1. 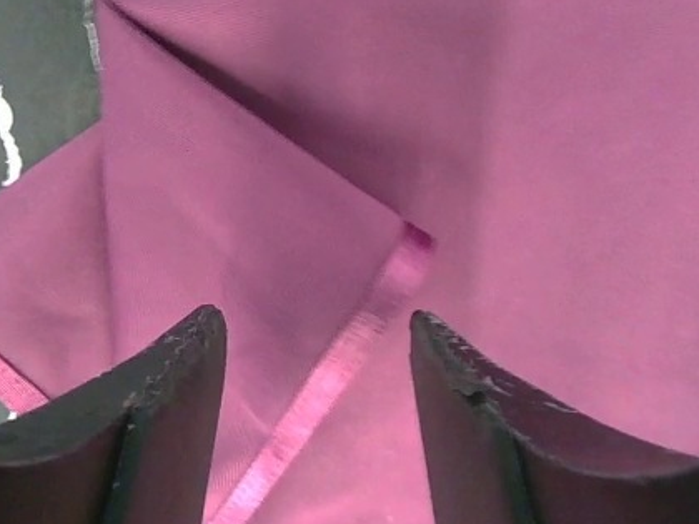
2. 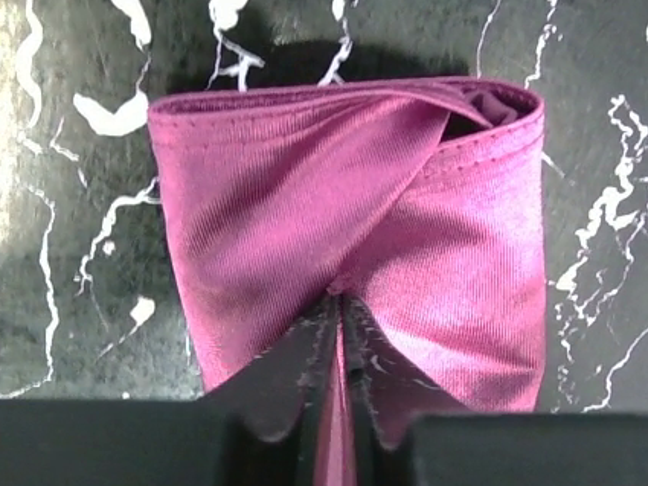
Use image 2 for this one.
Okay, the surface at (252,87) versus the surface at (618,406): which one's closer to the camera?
the surface at (252,87)

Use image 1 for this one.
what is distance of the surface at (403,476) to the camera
approx. 20.1 cm

